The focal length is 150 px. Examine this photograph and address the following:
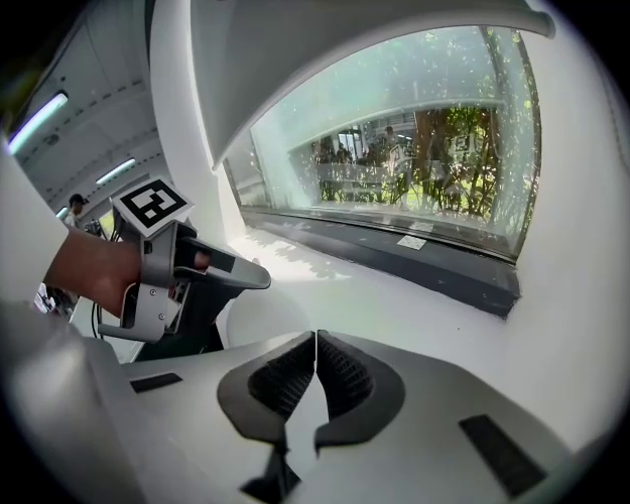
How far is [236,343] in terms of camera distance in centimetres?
20.4

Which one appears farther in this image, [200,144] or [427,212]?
[200,144]

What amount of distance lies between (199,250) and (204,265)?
0.017 meters

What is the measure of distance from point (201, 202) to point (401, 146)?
2.361 feet

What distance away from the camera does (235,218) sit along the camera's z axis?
663 mm

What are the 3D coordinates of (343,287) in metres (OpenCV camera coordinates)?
(0.050, 0.064, 0.264)

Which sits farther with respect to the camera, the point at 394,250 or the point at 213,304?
the point at 394,250

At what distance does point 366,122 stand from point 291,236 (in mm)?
364

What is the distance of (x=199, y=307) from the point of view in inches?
5.93

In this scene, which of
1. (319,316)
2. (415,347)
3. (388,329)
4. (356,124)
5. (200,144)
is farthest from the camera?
(200,144)

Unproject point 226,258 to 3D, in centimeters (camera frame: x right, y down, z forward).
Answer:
(-9.7, 0.7, 15.2)

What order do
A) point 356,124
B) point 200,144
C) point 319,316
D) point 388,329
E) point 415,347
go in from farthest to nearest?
point 200,144
point 356,124
point 319,316
point 388,329
point 415,347

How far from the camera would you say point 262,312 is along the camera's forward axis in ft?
0.828

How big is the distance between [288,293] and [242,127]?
0.340m

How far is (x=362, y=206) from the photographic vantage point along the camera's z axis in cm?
37.4

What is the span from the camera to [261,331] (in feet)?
0.717

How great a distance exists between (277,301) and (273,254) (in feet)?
0.656

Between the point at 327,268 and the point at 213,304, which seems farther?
the point at 327,268

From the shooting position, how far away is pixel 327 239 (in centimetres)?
35.1

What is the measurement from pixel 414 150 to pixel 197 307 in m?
0.424

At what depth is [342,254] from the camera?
333 mm

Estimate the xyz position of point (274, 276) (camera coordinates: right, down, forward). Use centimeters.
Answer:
(-9.3, 5.7, 34.2)

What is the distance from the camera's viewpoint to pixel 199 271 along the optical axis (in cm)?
13.7
